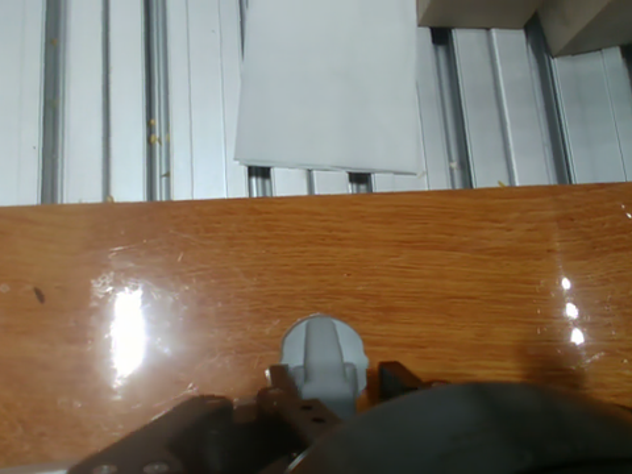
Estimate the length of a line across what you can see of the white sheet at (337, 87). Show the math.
Actual size ≈ 8.1 cm
Edges: (241, 87), (415, 87)
Apparent size = 415 - 241 = 174 px
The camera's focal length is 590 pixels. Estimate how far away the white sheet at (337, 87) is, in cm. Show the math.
Depth = focal length * actual size / apparent size = 590 * 8.1 / 174 = 27.5 cm
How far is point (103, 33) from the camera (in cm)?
27.7
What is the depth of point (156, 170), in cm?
26.4
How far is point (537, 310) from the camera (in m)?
0.254
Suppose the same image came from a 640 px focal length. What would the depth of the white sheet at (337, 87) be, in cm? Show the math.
Depth = focal length * actual size / apparent size = 640 * 8.1 / 174 = 29.8 cm
